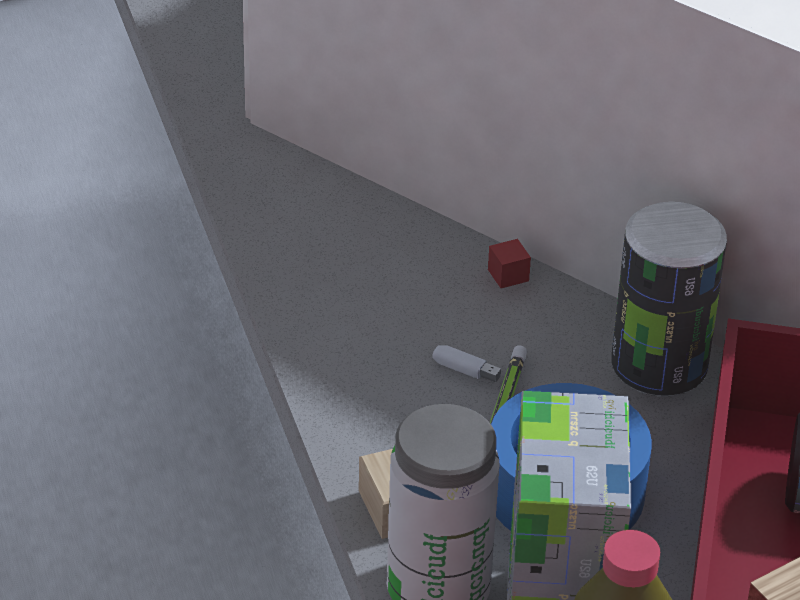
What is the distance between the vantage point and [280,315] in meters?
1.69

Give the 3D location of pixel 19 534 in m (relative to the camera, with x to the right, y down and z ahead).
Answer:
(-0.401, 0.247, 2.560)

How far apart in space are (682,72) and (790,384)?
0.721ft

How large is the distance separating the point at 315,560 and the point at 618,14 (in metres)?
1.10

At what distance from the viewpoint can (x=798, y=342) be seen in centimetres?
157.9

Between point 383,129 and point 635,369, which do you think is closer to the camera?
point 635,369

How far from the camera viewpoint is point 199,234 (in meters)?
2.94

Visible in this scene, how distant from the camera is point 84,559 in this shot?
253.6 cm

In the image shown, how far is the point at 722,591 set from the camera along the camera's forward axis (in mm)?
1503

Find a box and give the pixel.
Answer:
(567, 491)

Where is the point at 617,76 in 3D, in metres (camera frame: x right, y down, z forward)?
(0.143, -0.147, 1.599)

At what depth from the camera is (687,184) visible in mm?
1613

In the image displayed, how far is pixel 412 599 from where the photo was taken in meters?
1.47

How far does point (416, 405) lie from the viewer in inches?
64.00

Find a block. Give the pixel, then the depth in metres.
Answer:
(509, 263), 1.705 metres

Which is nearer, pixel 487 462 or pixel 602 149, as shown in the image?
pixel 487 462

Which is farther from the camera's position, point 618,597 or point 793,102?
point 793,102

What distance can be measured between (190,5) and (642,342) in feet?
1.84

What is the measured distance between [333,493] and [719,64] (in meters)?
0.37
